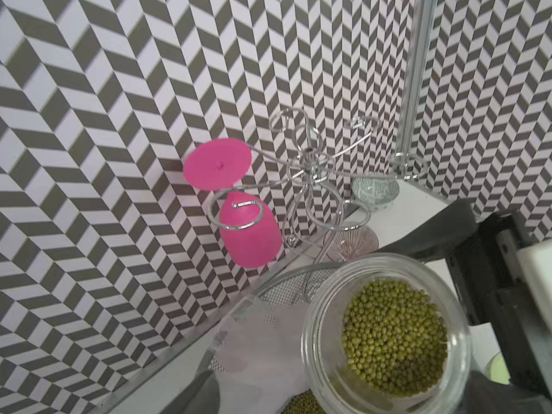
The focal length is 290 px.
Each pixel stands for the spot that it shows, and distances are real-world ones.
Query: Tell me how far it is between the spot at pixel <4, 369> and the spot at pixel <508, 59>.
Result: around 88.3 cm
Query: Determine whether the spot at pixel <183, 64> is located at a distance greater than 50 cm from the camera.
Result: no
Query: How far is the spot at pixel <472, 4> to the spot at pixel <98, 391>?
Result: around 90.1 cm
